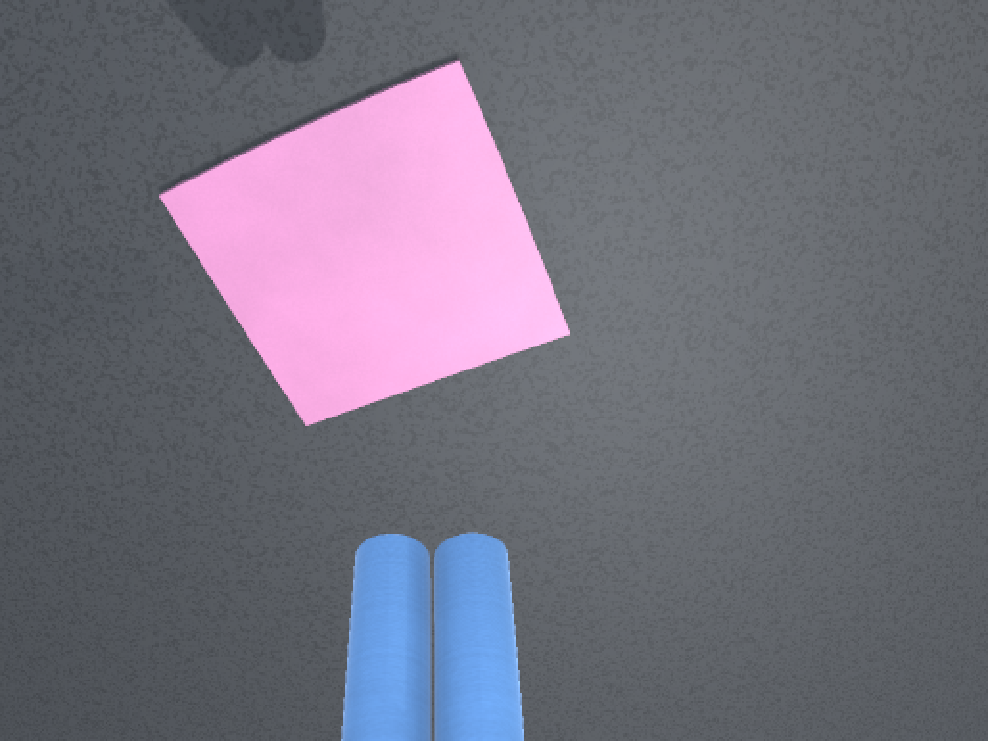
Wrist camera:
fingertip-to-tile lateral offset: left 0.016m
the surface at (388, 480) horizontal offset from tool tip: left 0.013m
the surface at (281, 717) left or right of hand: left
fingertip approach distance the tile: 0.114m
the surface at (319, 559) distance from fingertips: 0.178m
